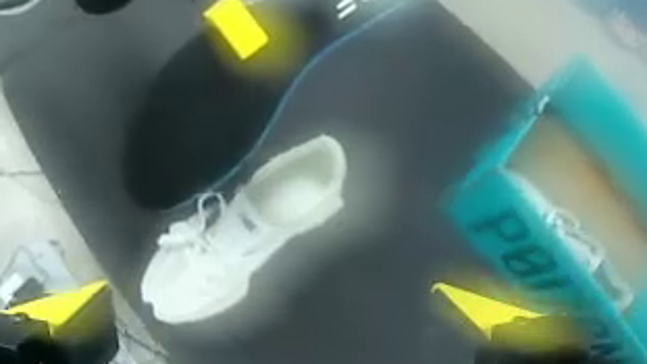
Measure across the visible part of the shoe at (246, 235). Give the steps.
Actual size ≈ 27.4 cm
Endpoints: (148, 304), (347, 166)
Size in the image = √((347 − 148)² + (304 − 166)²) = 242 px
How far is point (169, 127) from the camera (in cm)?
28.7
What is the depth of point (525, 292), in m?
0.515
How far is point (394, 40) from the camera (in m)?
0.702
